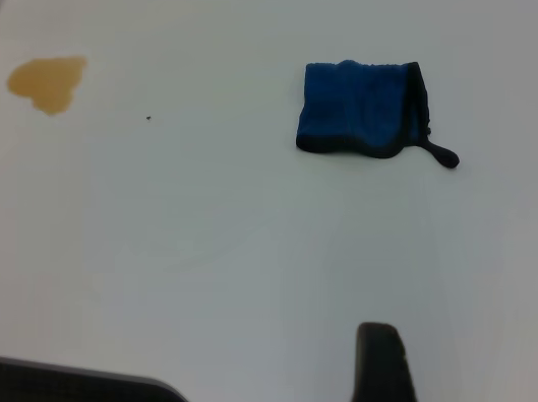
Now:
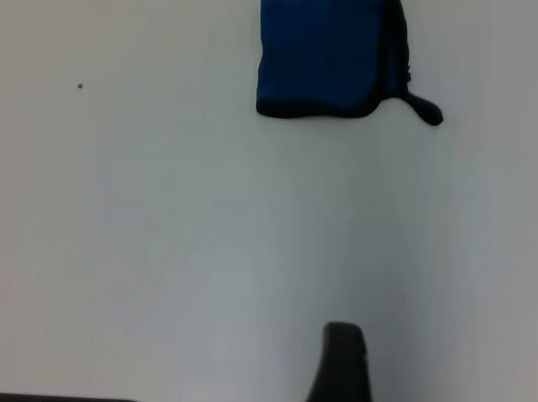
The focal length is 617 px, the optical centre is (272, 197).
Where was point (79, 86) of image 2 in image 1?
[148, 118]
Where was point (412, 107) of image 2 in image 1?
[431, 153]
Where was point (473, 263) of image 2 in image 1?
[490, 283]
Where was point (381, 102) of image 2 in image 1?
[404, 148]
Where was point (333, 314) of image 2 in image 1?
[355, 315]
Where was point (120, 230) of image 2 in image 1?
[165, 228]
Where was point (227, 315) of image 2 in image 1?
[255, 307]
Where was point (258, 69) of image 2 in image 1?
[300, 115]
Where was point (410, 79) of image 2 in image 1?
[429, 133]
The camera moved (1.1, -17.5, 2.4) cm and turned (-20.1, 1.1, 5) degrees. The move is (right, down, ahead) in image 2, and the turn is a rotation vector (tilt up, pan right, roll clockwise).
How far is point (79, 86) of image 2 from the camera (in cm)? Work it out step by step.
In image 1: (148, 118)
Lens distortion: small
Without the rotation = (148, 118) rotated by (20.1, -1.1, -5) degrees = (103, -110)
Shift in y = -110 - 86 = -196 px
Pixels from centre = -110 - 197 = -307 px
Depth = (focal length * move down - pixels from centre * move ahead) / shift = (617 * (-17.5) - (-307) * 2.4) / (-196) = (-10797.5 - (-736.8)) / (-196) = -10060.7 / (-196) = 51.3 cm
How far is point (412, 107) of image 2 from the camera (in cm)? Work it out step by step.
In image 1: (431, 153)
Lens distortion: small
Without the rotation = (431, 153) rotated by (20.1, -1.1, -5) degrees = (418, -94)
Shift in y = -94 - 107 = -201 px
Pixels from centre = -94 - 197 = -291 px
Depth = (focal length * move down - pixels from centre * move ahead) / shift = (617 * (-17.5) - (-291) * 2.4) / (-201) = (-10797.5 - (-698.4)) / (-201) = -10099.1 / (-201) = 50.2 cm
